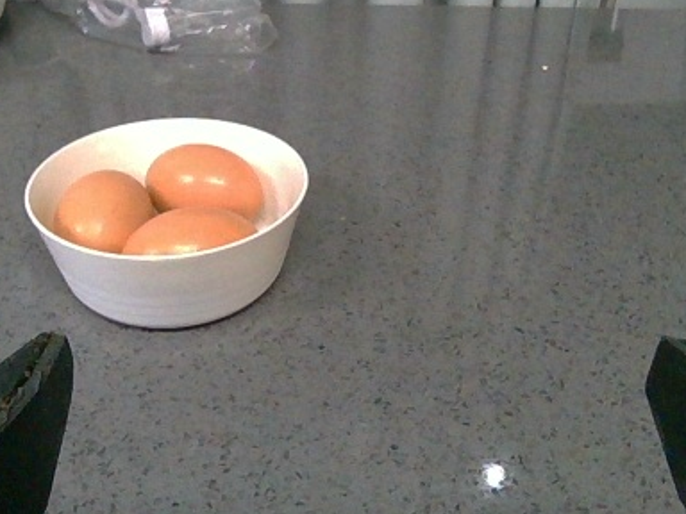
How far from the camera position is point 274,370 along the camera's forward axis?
0.276 metres

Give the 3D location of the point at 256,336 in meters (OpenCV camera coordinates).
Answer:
(-0.035, 0.032, 0.290)

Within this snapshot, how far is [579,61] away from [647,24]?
14.2 centimetres

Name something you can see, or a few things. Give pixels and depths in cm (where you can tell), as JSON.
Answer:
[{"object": "bagged power cord", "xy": [150, 2]}, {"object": "white bowl", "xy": [167, 266], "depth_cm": 25.6}]

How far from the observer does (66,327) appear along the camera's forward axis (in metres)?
0.288

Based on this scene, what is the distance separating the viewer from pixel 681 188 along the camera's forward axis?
16.22 inches

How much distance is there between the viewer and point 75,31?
23.90 inches

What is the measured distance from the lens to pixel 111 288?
0.878ft

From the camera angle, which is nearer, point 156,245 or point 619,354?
point 156,245

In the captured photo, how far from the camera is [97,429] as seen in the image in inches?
9.75

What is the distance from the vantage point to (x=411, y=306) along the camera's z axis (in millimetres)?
312

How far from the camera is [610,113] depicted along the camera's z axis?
1.639 feet

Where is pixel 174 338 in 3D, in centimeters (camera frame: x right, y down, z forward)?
(-6.8, 3.3, 28.7)

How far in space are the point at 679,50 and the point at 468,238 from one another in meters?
0.380

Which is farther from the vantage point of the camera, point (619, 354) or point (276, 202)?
point (276, 202)

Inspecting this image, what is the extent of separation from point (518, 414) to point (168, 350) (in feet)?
0.439

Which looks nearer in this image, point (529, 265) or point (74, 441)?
point (74, 441)

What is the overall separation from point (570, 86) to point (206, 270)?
1.240 ft
